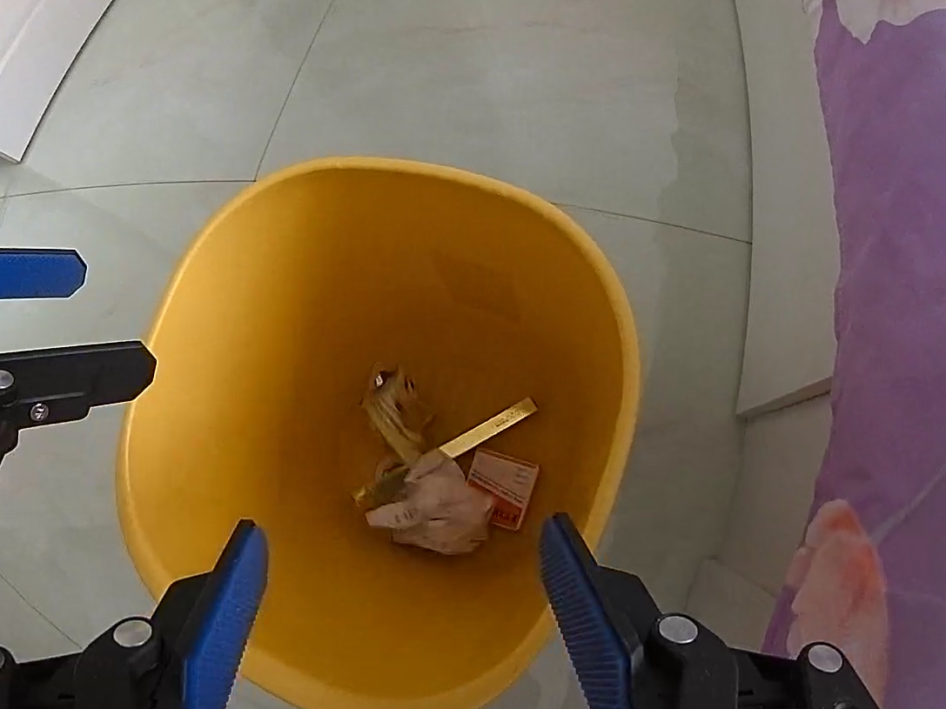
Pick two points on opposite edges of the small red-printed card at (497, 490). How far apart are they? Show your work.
Actual size ≈ 4.9 cm
Edges: (488, 522), (508, 457)
Size in pixels = √((508 − 488)² + (522 − 457)²) = 68 px
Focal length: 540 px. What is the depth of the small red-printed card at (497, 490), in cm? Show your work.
Depth = focal length × actual size ÷ size in pixels = 540 × 4.9 ÷ 68 = 38.9 cm
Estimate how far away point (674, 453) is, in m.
0.495
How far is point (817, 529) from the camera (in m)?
0.147
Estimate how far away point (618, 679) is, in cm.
6.9
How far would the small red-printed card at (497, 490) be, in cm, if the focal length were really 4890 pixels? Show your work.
Depth = focal length × actual size ÷ size in pixels = 4890 × 4.9 ÷ 68 = 352.4 cm
